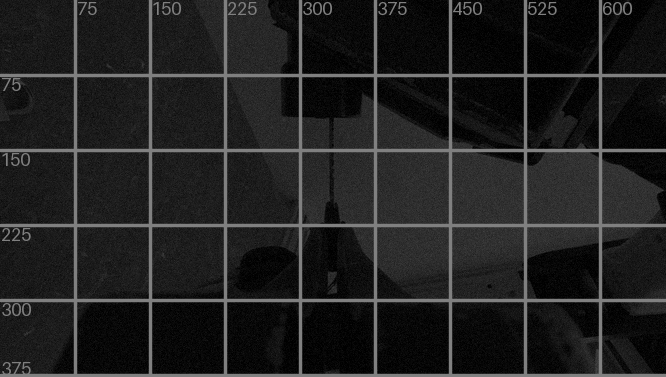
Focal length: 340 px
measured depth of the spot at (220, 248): 42cm
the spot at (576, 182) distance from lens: 64cm
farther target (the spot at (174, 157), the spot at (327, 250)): the spot at (174, 157)
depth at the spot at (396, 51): 9cm
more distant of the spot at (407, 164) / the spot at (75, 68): the spot at (407, 164)
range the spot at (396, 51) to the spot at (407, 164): 57cm
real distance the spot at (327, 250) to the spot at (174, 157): 33cm
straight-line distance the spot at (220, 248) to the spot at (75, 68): 24cm
